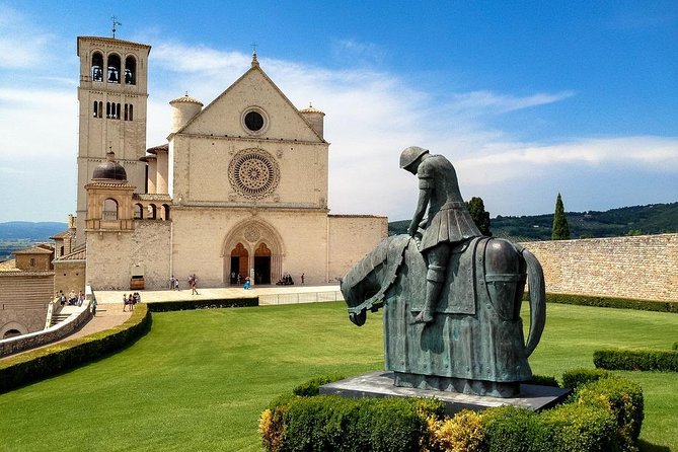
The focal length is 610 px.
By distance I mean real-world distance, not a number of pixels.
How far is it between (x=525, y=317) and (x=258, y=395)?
18146 mm

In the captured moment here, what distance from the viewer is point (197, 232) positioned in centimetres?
4322

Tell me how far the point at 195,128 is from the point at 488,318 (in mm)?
38890

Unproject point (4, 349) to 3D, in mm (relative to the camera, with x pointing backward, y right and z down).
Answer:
(-18844, -10323, 3801)

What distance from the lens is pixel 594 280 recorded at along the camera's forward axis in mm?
37094

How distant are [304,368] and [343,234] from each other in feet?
104

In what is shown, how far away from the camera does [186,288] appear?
139 ft

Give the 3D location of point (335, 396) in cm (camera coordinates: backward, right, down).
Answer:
(-789, -4, 221)

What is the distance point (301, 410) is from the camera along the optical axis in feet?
24.8

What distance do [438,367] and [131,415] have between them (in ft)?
20.5

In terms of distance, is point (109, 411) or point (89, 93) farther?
point (89, 93)

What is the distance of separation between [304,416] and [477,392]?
7.23 ft

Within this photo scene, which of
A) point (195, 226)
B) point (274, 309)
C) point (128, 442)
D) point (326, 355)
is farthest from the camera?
point (195, 226)

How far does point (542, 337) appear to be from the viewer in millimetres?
20781

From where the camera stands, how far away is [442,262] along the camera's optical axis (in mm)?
7988

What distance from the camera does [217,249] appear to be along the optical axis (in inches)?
1719

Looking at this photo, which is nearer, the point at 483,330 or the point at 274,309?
the point at 483,330

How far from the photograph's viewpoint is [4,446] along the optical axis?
32.7 ft

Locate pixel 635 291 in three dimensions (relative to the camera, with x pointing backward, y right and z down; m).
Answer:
(-34.16, 16.61, 3.66)

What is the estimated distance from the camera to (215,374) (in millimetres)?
15547

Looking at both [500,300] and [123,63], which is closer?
[500,300]

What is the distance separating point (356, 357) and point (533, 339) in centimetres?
1043

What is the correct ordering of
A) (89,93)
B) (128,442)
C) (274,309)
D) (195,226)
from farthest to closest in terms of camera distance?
1. (89,93)
2. (195,226)
3. (274,309)
4. (128,442)
